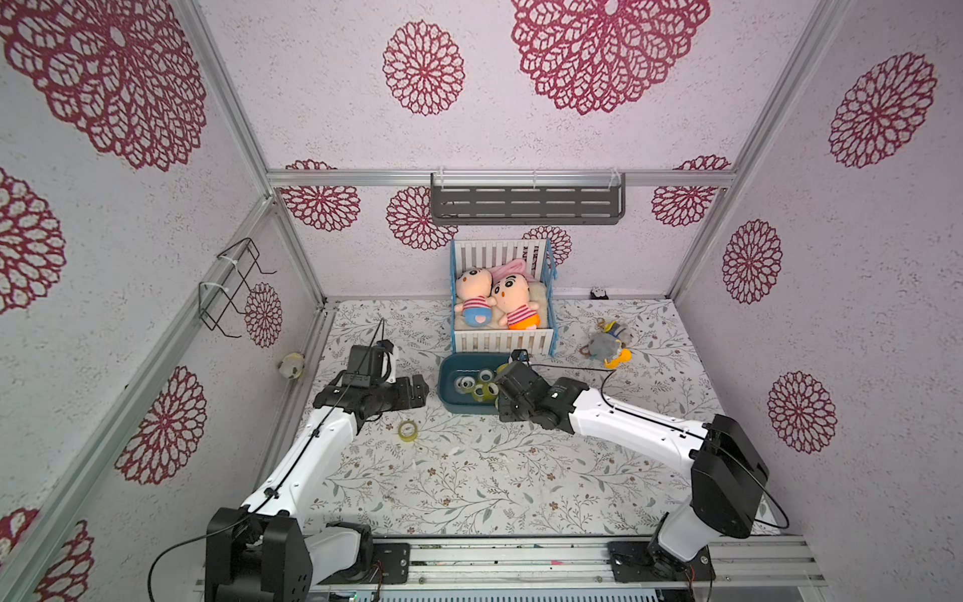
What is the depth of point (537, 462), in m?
0.893
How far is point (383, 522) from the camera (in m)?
0.810
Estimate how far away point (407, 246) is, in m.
1.135
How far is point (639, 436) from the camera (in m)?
0.507
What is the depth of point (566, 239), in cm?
113.4
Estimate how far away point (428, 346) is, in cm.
111.8
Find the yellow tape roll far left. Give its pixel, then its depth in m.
(408, 431), 0.945 m
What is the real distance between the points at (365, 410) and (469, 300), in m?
0.548
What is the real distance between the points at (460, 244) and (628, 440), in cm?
76.2
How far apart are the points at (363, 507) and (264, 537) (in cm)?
41.9
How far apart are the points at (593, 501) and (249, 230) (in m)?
1.005
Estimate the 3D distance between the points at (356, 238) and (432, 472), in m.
0.701
